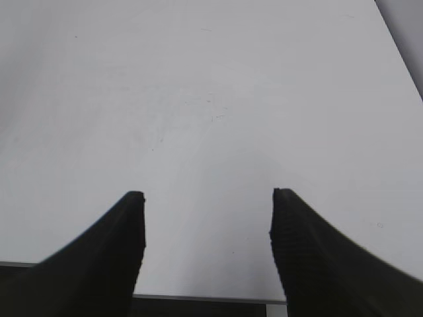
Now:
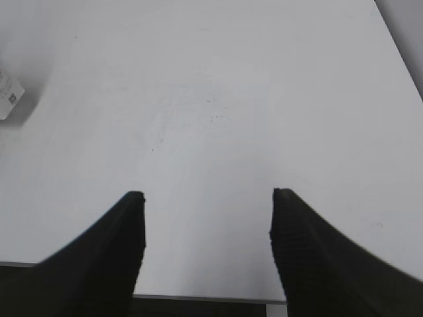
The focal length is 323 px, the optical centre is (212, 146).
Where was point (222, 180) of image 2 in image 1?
[222, 180]
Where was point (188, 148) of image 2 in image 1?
[188, 148]
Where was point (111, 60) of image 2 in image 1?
[111, 60]
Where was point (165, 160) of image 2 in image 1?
[165, 160]
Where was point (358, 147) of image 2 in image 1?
[358, 147]
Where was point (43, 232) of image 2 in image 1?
[43, 232]
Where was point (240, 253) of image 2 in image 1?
[240, 254]
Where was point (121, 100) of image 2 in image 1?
[121, 99]
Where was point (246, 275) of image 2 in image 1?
[246, 275]
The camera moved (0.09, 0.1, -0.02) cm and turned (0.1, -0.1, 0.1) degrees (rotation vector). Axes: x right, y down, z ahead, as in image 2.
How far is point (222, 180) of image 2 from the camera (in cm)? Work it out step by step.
Match in image 1: (222, 180)
Lens distortion: small
Without the rotation = (222, 180) rotated by (-0.1, 0.1, -0.1) degrees = (223, 181)
Parallax in x = 223 − 222 = 1 px, too small to triangulate
Depth ≈ 39.7 cm
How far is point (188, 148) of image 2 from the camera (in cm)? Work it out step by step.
Match in image 1: (188, 148)
Lens distortion: small
Without the rotation = (188, 148) rotated by (-0.1, 0.1, -0.1) degrees = (189, 149)
Parallax in x = 189 − 188 = 1 px, too small to triangulate
Depth ≈ 42.5 cm
